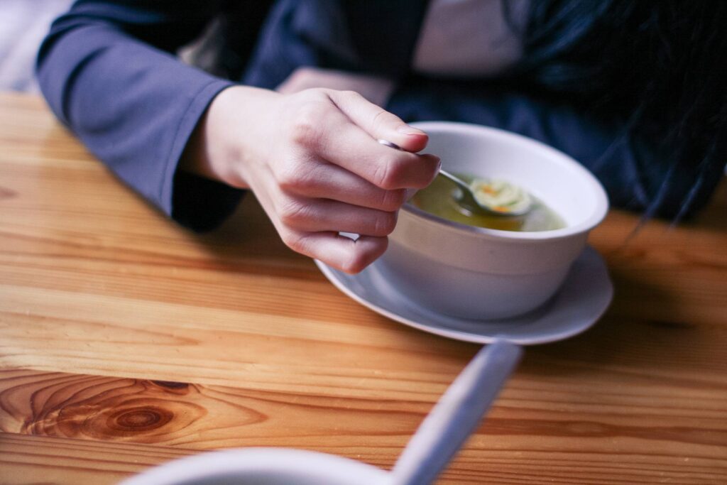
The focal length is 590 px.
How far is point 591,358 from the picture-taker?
442 mm

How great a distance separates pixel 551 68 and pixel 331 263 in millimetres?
465

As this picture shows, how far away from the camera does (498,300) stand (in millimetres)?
431

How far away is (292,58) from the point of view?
0.85m

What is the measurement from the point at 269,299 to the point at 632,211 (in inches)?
16.3

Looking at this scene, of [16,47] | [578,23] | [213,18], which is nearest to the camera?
[578,23]

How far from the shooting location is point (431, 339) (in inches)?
17.3

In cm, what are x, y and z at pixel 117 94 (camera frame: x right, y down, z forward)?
(-24, -14, 57)

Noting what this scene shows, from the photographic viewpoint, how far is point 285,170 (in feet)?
1.32

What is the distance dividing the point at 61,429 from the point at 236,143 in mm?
242

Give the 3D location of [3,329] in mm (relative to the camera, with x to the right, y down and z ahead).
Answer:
(-239, 58, 392)

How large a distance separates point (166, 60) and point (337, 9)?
0.81 ft

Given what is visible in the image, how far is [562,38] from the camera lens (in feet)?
2.25

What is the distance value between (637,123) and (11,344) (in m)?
0.63

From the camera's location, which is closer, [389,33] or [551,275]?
[551,275]

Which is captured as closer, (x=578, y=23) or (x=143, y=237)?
(x=143, y=237)

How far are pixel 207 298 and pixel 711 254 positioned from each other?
0.49 metres

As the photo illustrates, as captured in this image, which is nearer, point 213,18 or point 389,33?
point 389,33

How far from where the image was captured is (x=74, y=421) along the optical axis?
337 millimetres

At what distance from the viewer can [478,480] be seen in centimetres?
33

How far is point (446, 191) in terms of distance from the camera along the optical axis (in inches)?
20.5

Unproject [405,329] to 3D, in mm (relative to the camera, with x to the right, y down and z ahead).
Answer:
(32, 66, 447)

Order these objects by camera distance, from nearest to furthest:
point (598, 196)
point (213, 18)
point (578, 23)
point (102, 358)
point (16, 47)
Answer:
point (102, 358) → point (598, 196) → point (578, 23) → point (213, 18) → point (16, 47)
